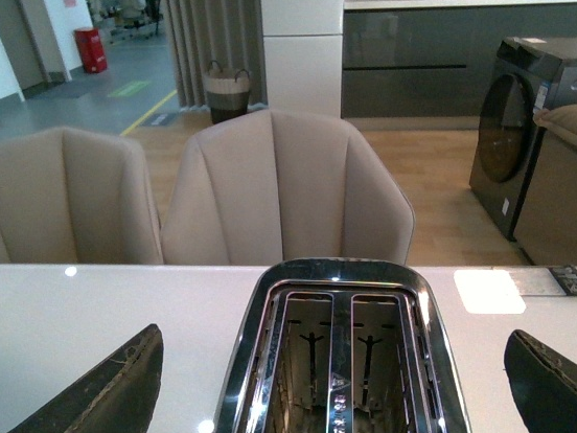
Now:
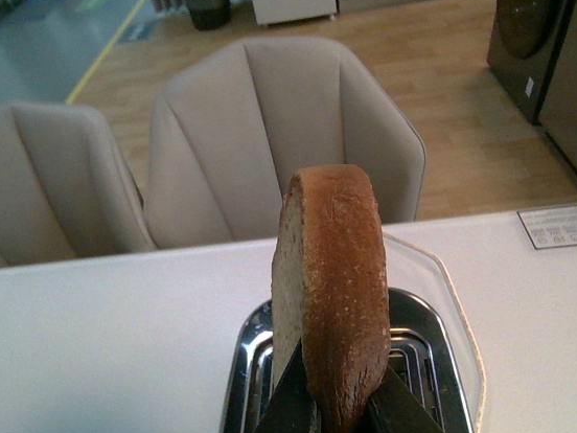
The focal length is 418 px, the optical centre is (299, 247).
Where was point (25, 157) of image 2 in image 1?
[62, 174]
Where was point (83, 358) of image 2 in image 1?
[82, 342]
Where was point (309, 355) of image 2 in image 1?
on the gripper
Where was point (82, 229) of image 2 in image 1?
[95, 245]
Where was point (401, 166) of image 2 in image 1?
[393, 227]
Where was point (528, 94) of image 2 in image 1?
[504, 213]
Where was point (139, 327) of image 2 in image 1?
[141, 322]
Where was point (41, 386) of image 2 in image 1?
[36, 361]
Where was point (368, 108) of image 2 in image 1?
[369, 174]
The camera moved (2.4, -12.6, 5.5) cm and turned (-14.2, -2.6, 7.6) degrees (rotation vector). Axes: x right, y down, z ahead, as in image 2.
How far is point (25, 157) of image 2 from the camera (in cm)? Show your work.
Match in image 1: (62, 174)
Lens distortion: small
Without the rotation = (62, 174) rotated by (14.2, 2.6, -7.6) degrees = (57, 97)
Shift in y = 97 - 157 = -60 px
Pixels from centre = 97 - 247 = -150 px
Depth = (focal length * move down - pixels from centre * move ahead) / shift = (418 * (-12.6) - (-150) * 5.5) / (-60) = (-5266.8 - (-825)) / (-60) = -4441.8 / (-60) = 74.0 cm
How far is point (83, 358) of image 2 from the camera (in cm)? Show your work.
Match in image 1: (82, 342)
Lens distortion: small
Without the rotation = (82, 342) rotated by (14.2, 2.6, -7.6) degrees = (119, 261)
Shift in y = 261 - 358 = -97 px
Pixels from centre = 261 - 247 = 14 px
Depth = (focal length * move down - pixels from centre * move ahead) / shift = (418 * (-12.6) - 14 * 5.5) / (-97) = (-5266.8 - 77) / (-97) = -5343.8 / (-97) = 55.1 cm
